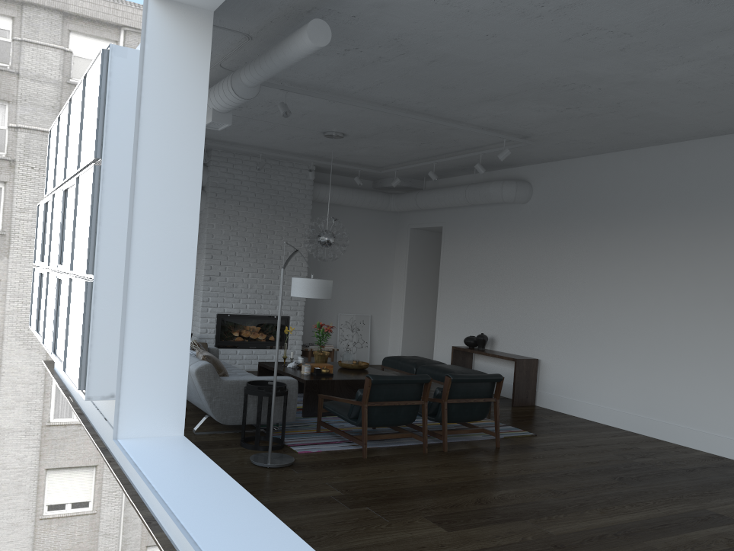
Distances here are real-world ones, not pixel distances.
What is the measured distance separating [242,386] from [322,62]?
112 inches

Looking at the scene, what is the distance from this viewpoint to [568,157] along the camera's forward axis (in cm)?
860

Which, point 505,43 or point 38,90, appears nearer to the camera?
point 505,43

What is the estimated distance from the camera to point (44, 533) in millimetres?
14643

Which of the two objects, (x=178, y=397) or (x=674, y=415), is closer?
(x=178, y=397)

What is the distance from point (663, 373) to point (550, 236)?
235 cm

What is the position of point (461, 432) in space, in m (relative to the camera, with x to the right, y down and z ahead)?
(0.91, 1.50, 6.45)

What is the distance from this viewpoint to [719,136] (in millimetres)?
6960

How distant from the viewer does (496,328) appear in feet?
31.7

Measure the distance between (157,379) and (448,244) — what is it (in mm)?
7703

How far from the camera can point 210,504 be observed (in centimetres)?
259

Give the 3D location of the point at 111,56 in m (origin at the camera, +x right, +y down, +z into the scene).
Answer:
(-1.69, -1.45, 4.47)

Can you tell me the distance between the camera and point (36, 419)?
14503 mm

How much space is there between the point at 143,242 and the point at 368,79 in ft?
10.0

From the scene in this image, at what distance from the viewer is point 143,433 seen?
3.51m

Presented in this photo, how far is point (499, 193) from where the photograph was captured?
30.3ft

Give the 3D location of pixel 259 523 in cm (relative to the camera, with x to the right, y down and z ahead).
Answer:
(-39, 89, 242)

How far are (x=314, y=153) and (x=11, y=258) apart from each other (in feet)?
27.1

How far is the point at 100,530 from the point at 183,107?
47.1 feet

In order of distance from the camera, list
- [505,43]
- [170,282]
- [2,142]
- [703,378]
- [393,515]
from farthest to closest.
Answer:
1. [2,142]
2. [703,378]
3. [505,43]
4. [393,515]
5. [170,282]

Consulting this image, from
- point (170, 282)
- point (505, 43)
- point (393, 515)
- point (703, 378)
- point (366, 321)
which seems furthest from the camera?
point (366, 321)

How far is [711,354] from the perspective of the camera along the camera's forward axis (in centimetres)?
687

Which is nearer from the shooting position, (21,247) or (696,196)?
(696,196)
